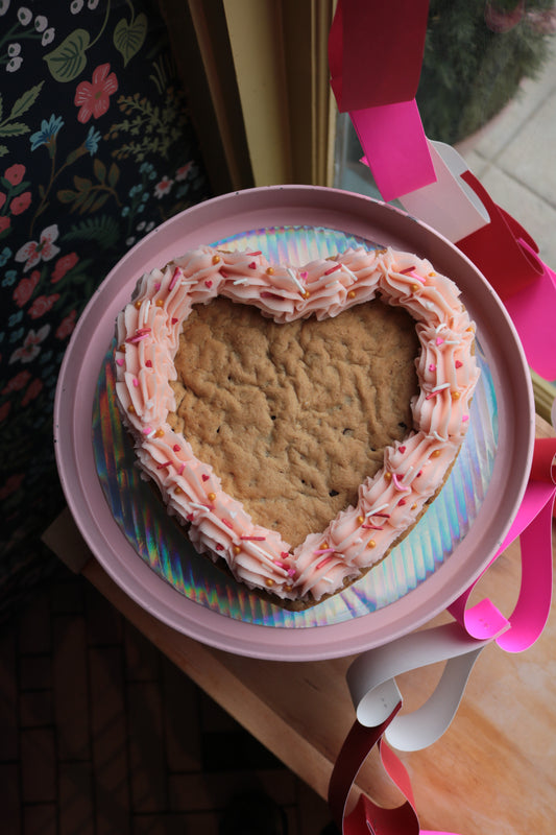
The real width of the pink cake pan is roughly 31.0cm.
